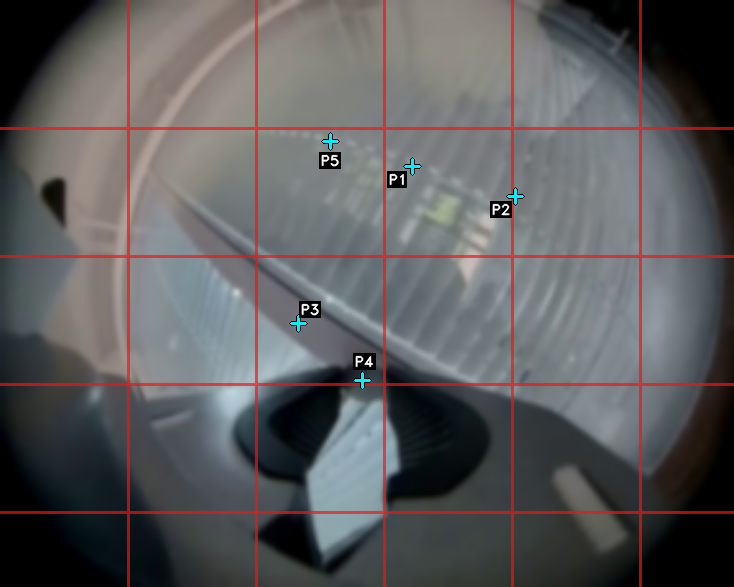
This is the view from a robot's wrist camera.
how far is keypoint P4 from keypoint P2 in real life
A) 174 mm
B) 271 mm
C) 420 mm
A) 174 mm
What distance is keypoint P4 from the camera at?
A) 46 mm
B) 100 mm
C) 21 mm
B) 100 mm
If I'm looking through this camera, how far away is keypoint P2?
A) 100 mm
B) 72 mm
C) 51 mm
A) 100 mm
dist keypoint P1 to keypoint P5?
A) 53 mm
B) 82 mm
B) 82 mm
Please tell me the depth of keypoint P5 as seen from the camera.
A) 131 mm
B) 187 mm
A) 131 mm
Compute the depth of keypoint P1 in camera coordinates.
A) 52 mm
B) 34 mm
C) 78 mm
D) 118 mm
D) 118 mm
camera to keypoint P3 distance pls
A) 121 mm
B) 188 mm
A) 121 mm
